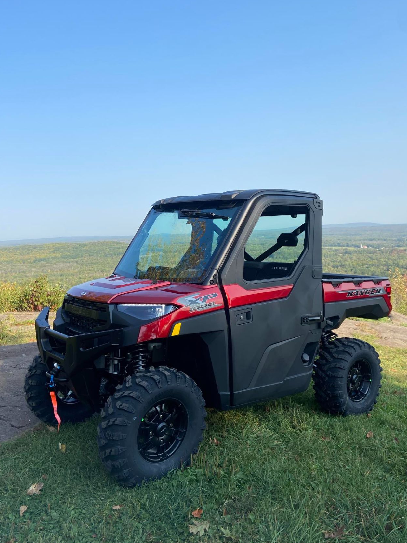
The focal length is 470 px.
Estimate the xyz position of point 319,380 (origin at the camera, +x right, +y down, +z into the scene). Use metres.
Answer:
(1.30, 1.22, 5.26)

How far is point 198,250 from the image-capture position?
4440mm

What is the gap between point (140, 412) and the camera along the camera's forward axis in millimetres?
3696

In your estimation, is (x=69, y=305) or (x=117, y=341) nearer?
(x=117, y=341)

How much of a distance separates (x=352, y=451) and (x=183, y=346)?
1.86 m

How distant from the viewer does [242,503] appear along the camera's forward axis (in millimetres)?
3532

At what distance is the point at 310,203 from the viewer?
492cm

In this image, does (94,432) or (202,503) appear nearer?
(202,503)

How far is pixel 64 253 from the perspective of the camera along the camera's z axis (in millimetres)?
62107

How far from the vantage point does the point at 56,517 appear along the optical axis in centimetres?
342

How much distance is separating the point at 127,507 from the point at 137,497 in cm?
11

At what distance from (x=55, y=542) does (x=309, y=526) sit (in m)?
1.72

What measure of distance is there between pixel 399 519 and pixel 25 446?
334 centimetres

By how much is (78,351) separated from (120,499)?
1.18 m

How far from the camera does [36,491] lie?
3.75 metres

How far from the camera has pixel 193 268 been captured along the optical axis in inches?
171

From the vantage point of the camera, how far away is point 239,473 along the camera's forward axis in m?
3.87

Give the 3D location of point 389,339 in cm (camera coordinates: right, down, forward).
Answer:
(511, 186, 1286)

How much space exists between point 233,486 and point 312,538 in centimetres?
77

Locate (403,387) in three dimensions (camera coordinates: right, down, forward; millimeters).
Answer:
(2983, 1733, 6980)

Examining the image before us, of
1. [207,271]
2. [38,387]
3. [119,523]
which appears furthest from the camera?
[38,387]

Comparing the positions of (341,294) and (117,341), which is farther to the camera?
(341,294)

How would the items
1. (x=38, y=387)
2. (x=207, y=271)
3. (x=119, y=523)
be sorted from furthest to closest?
(x=38, y=387), (x=207, y=271), (x=119, y=523)
